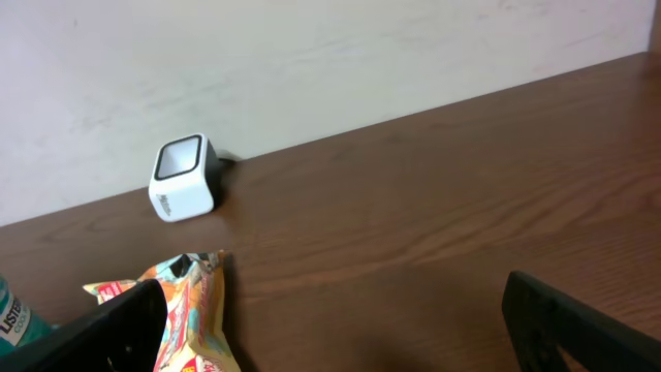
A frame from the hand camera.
Relative to the surface at x=566, y=174, the surface at x=320, y=24 is further back by 163 mm.
In the real scene, the surface at x=34, y=146 and the surface at x=566, y=174 are separated by 821 mm, point to point.
Looking at the surface at x=421, y=236 and the surface at x=34, y=146, the camera sits closer to the surface at x=421, y=236.
Taking depth into account, the surface at x=65, y=89 and the surface at x=409, y=20 are 572 mm apart.
The depth at the surface at x=152, y=216 is 534 mm.
